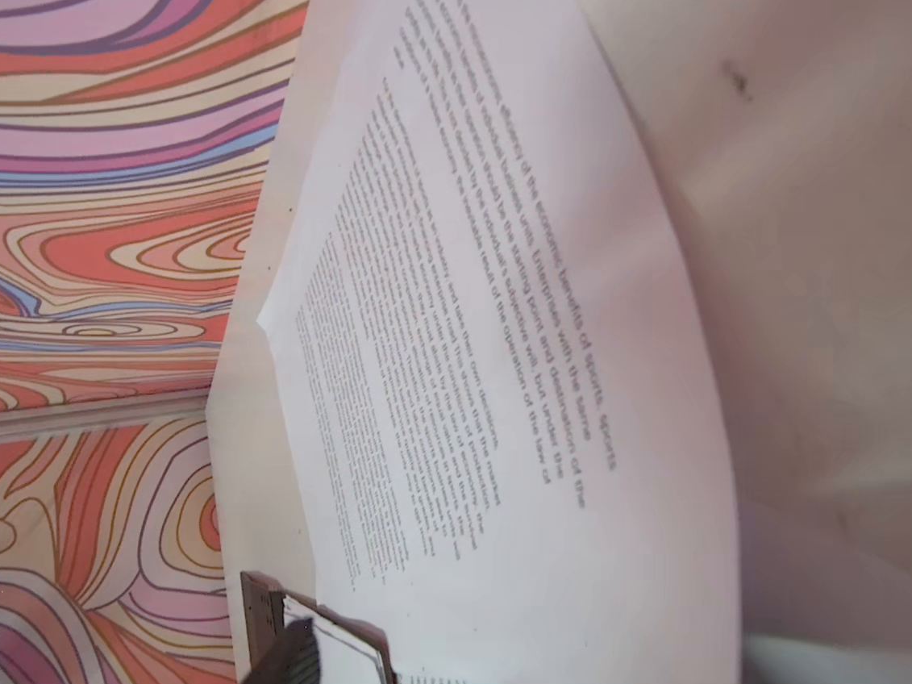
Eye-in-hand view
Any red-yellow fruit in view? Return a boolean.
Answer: false
